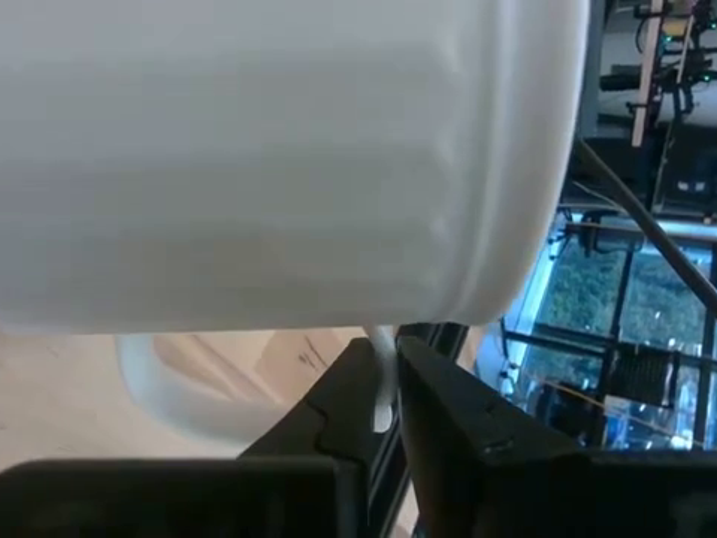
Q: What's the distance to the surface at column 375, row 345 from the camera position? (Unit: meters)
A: 0.097 meters
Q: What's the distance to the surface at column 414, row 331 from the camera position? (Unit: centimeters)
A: 31.5 centimeters
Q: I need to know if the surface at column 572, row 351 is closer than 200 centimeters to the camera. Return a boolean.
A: false
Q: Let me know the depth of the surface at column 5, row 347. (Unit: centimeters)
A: 11.2 centimeters
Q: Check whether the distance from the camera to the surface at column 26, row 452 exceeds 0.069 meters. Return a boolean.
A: true
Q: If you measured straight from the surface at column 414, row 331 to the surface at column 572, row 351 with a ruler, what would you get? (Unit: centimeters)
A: 350.0 centimeters
